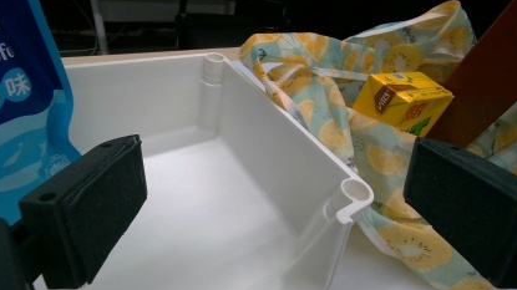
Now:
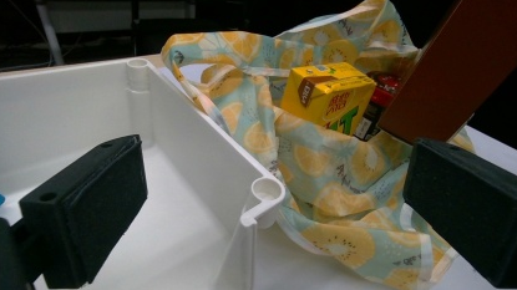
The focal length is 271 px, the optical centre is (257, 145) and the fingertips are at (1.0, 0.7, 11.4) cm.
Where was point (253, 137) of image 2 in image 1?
[328, 134]
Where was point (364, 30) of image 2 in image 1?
[429, 38]
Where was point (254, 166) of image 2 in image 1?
[339, 165]
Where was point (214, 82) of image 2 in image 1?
[285, 80]
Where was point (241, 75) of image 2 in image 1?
[310, 74]
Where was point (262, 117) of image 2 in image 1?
[336, 115]
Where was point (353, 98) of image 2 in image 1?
[428, 109]
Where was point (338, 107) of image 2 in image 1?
[413, 116]
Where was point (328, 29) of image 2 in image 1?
[390, 36]
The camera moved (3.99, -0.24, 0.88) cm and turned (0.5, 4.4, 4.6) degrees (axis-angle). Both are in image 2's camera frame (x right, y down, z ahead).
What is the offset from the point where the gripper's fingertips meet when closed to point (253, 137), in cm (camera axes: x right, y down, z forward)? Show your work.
Match in image 1: (328, 134)
Lens distortion: small
With the camera's turn undone = (328, 134) rotated by (-0.5, -4.4, -4.6) degrees = (305, 132)
Disparity in x = 305 − 253 = 52 px
Pixels from centre = 305 − 257 = 48 px
Depth = (focal length × move right − pixels from centre × move ahead) ÷ disparity = (271 × 3.99 − 48 × 0.88) ÷ 52 = (1081.29 − 42.24) ÷ 52 = 1039.05 ÷ 52 = 20.0 cm
Right of the camera = (x − centre x) × depth ÷ focal length = (253 − 257) × 20.0 ÷ 271 = -0.3 cm
Down from the camera = (y − centre y) × depth ÷ focal length = (137 − 145) × 20.0 ÷ 271 = -0.6 cm
From the fingertips = (right, down, depth) − fingertips = (-0.3, -0.6, 20.0) − (1.0, 0.7, 11.4) = (-1.3, -1.3, 8.6) cm
Between the fingers? no
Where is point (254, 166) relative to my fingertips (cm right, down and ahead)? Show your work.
Match in image 1: (339, 165)
Lens distortion: small
With the camera's turn undone = (339, 165) rotated by (-0.5, -4.4, -4.6) degrees = (318, 161)
Disparity in x = 318 − 254 = 64 px
Pixels from centre = 318 − 257 = 61 px
Depth = (focal length × move right − pixels from centre × move ahead) ÷ disparity = (271 × 3.99 − 61 × 0.88) ÷ 64 = (1081.29 − 53.68) ÷ 64 = 1027.61 ÷ 64 = 16.1 cm
Right of the camera = (x − centre x) × depth ÷ focal length = (254 − 257) × 16.1 ÷ 271 = -0.2 cm
Down from the camera = (y − centre y) × depth ÷ focal length = (166 − 145) × 16.1 ÷ 271 = 1.2 cm
From the fingertips = (right, down, depth) − fingertips = (-0.2, 1.2, 16.1) − (1.0, 0.7, 11.4) = (-1.2, 0.5, 4.7) cm
Between the fingers? no
